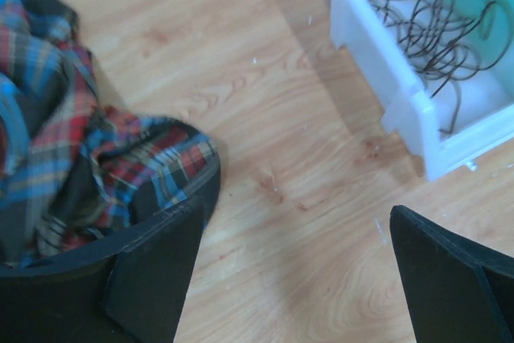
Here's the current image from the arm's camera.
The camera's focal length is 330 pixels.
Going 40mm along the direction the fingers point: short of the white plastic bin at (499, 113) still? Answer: Yes.
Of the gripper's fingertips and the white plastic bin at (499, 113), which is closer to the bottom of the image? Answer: The gripper's fingertips.
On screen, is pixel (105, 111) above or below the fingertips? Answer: Above.
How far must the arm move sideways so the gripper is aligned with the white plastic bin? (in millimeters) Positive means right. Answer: 142
